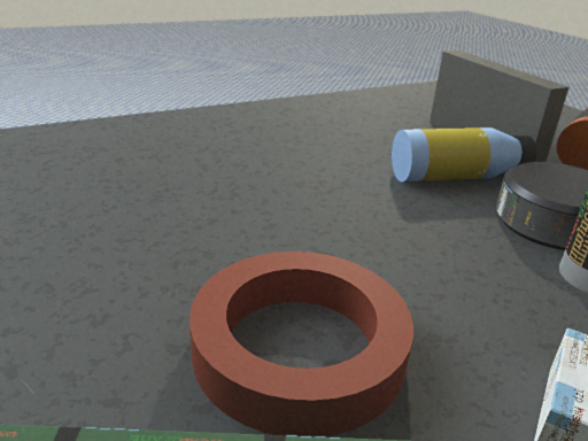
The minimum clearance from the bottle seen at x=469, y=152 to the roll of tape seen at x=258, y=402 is 6.2 inches.
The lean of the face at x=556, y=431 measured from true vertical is 0°.
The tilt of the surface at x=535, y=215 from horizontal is 90°.
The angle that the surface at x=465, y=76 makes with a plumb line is 0°.
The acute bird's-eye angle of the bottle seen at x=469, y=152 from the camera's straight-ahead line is 77°.
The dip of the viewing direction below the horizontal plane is 30°.
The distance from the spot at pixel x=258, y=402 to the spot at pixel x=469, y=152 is 11.9 inches.
